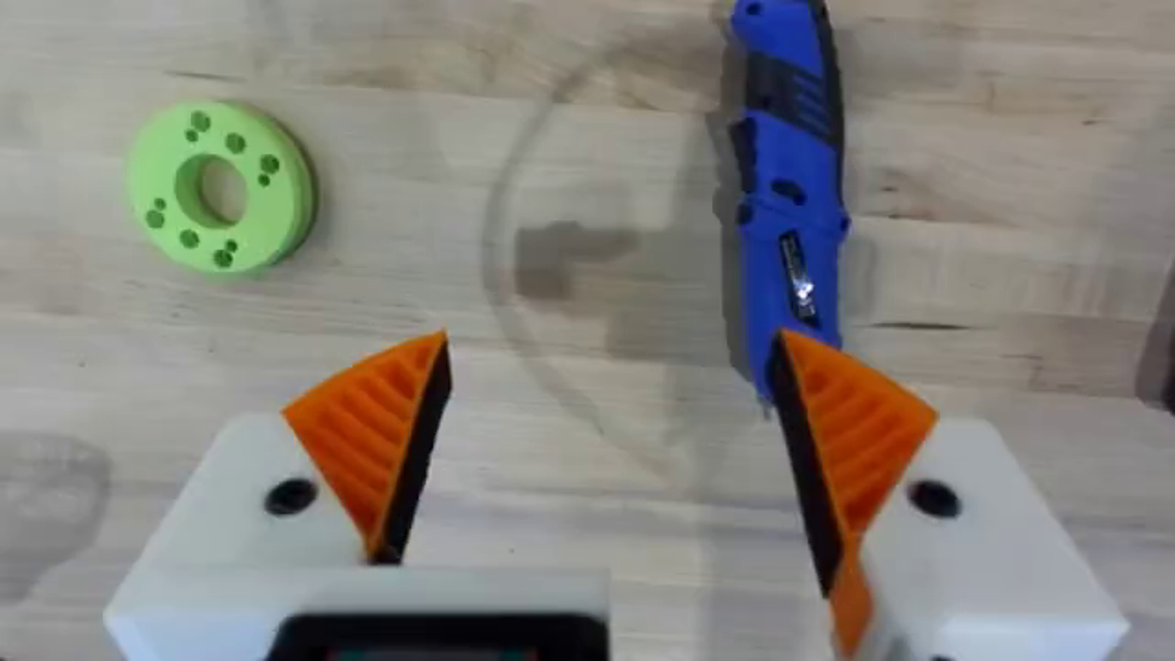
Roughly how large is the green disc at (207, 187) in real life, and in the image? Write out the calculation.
Physical size ≈ 9.0 cm
Opposite edges: (131, 187), (313, 187)
Size in the image = 313 - 131 = 182 px
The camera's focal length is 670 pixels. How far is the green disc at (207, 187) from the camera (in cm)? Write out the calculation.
Distance from the camera = focal length · physical size / size in the image = 670 · 9.0 / 182 = 33.1 cm
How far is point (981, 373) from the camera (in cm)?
38.4
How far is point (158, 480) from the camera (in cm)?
40.9
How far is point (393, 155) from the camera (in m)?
0.357
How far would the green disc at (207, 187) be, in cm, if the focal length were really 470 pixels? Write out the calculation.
Distance from the camera = focal length · physical size / size in the image = 470 · 9.0 / 182 = 23.2 cm
